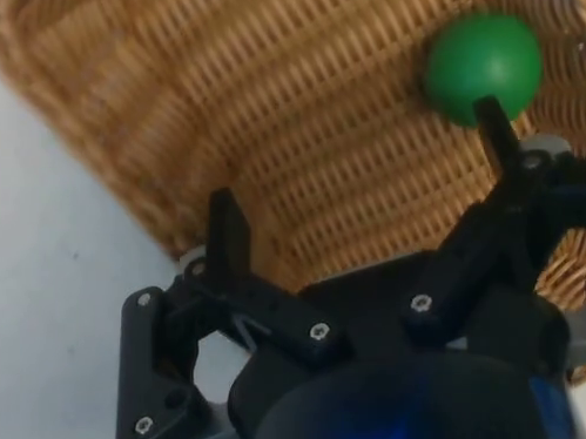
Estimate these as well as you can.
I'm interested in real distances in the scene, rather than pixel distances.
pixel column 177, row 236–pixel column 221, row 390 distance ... 16.8 centimeters
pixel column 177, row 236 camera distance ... 28.2 centimeters
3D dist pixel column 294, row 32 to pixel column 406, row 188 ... 9.3 centimeters
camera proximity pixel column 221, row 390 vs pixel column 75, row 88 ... Pixel column 75, row 88
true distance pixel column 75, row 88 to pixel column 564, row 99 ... 18.8 centimeters
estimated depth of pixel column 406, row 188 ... 33.7 centimeters
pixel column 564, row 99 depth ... 29.1 centimeters
